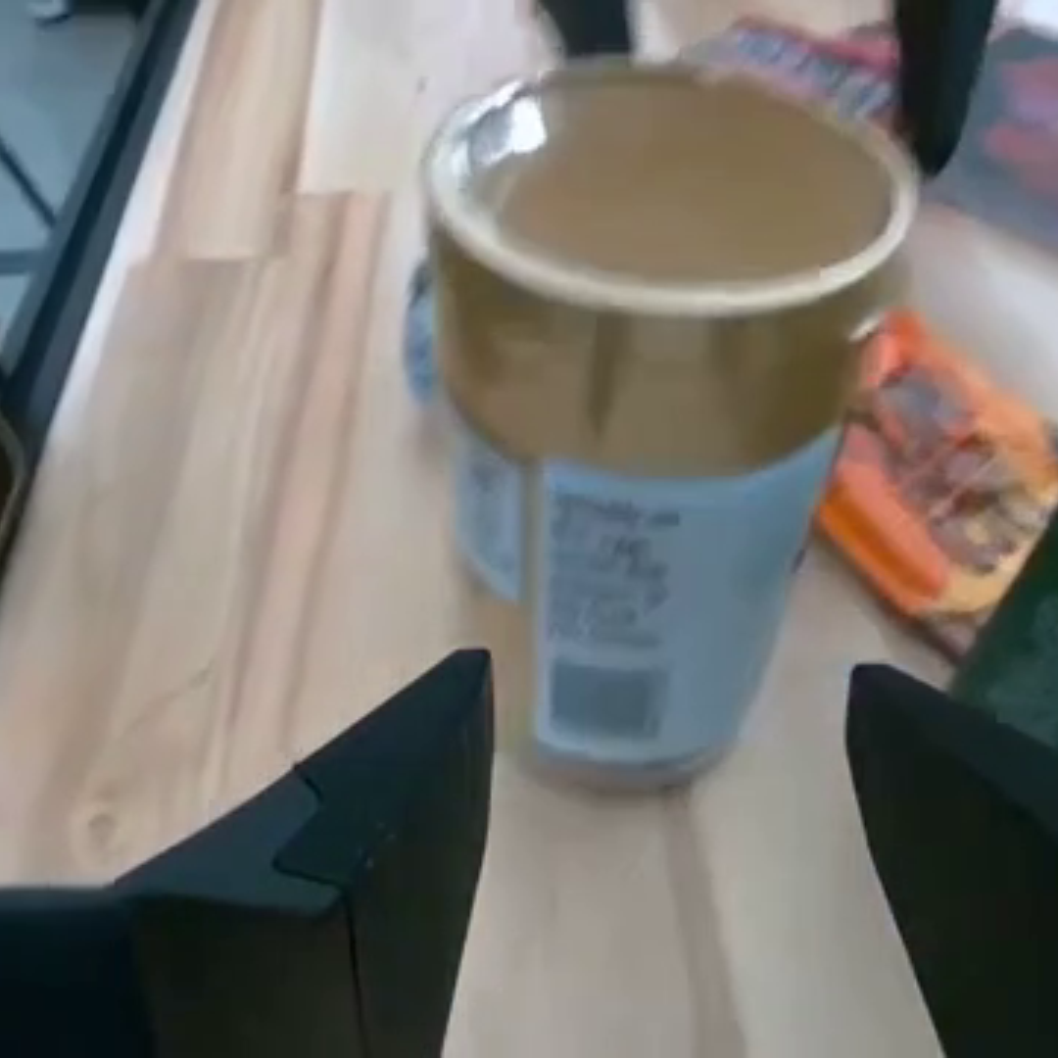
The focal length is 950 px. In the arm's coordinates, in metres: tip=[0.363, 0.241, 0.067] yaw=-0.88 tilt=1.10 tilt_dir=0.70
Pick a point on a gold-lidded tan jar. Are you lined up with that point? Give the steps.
Gold-lidded tan jar: at (645, 415)
Spot straight below the gripper: (662, 927)
Offset right in the image: about -0.004 m
Offset up in the image: about 0.020 m
Image right, in the arm's axes = (cos(yaw), sin(yaw)) = (cos(-0.88), sin(-0.88)) = (0.637, -0.771)
Image up, in the arm's axes = (-sin(yaw), cos(yaw)) = (0.771, 0.637)
Move = offset right * image right + offset up * image up = -0.004 * (0.637, -0.771) + 0.020 * (0.771, 0.637) = (0.013, 0.016) m
Goal = tip + move = (0.363, 0.241) + (0.013, 0.016) = (0.376, 0.257) m
Distance to move = sqrt(0.013^2 + 0.016^2) = 0.021 m
Lined up (within 0.02 m)? 0.021 >= 0.02, so no
